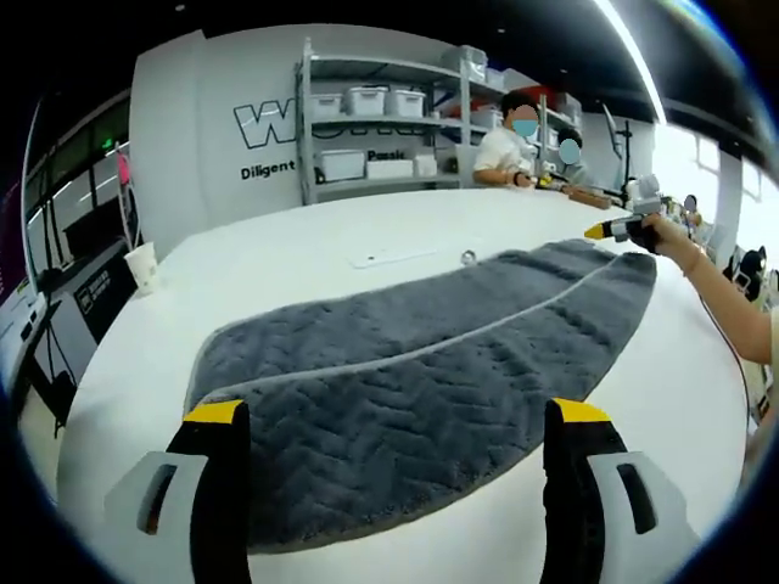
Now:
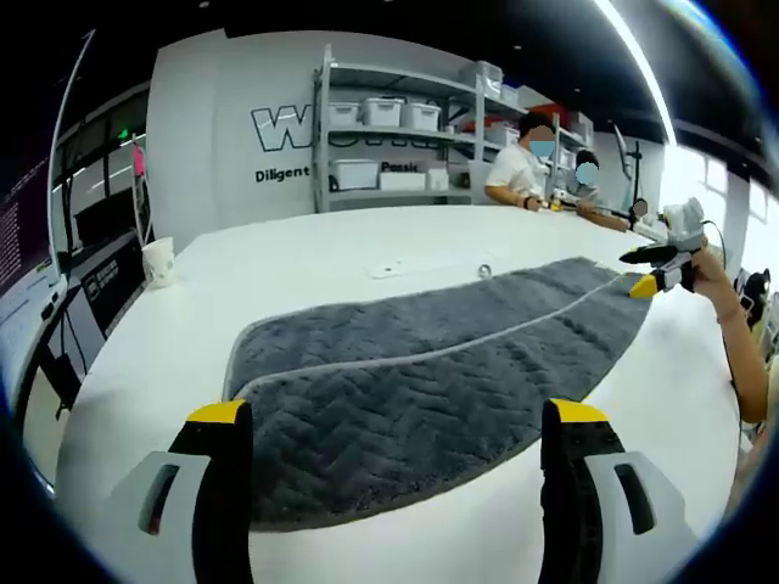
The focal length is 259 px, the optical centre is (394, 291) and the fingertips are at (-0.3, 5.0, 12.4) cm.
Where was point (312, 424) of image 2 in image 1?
[260, 444]
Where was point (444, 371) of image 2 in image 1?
[413, 379]
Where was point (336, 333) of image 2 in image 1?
[297, 338]
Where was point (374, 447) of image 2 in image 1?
[325, 471]
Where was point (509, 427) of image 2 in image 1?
[486, 448]
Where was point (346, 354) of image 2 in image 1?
[306, 361]
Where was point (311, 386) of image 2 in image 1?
[262, 400]
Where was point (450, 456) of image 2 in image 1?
[411, 485]
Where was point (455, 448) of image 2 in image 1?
[418, 475]
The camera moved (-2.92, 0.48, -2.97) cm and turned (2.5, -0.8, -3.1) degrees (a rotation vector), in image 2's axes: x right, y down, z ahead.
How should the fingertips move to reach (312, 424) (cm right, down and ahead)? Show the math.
In image 1: (260, 444)
Lens distortion: too large to triangulate
Estimated depth ≈ 14.7 cm
Right of the camera ≈ -5.4 cm
Down from the camera ≈ 8.6 cm
From the fingertips = (right, down, depth) - fingertips = (-5.4, 8.6, 14.7) - (-0.3, 5.0, 12.4) = (-5.1, 3.6, 2.3) cm
If I closed now, would that point be between the fingertips? no
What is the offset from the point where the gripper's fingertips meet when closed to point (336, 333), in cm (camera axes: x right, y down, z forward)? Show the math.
In image 1: (297, 338)
Lens distortion: too large to triangulate
Estimated depth ≈ 24.9 cm
Right of the camera ≈ -5.7 cm
Down from the camera ≈ 4.2 cm
From the fingertips = (right, down, depth) - fingertips = (-5.7, 4.2, 24.9) - (-0.3, 5.0, 12.4) = (-5.4, -0.8, 12.5) cm
If I closed now, would that point be between the fingertips? no
